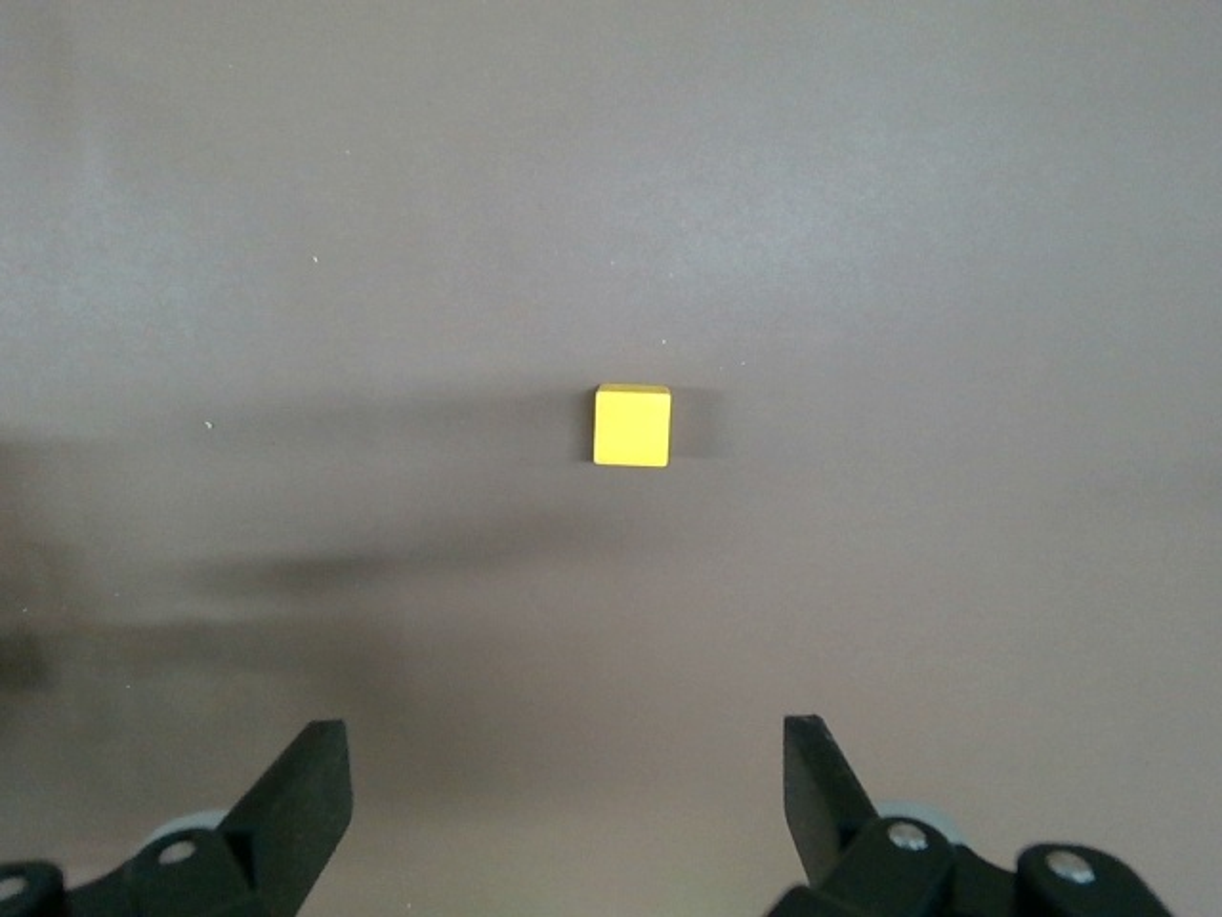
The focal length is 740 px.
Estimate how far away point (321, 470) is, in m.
0.56
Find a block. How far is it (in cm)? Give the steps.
Position in the image: (631, 411)
Opposite edges: (630, 464), (634, 384)
Size in pixels = √((634 − 630)² + (464 − 384)²) = 80 px
True size ≈ 5.4 cm
Depth = focal length × true size ÷ size in pixels = 740 × 5.4 ÷ 80 = 50.0 cm
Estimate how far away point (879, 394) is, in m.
0.53
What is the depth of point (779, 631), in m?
0.57
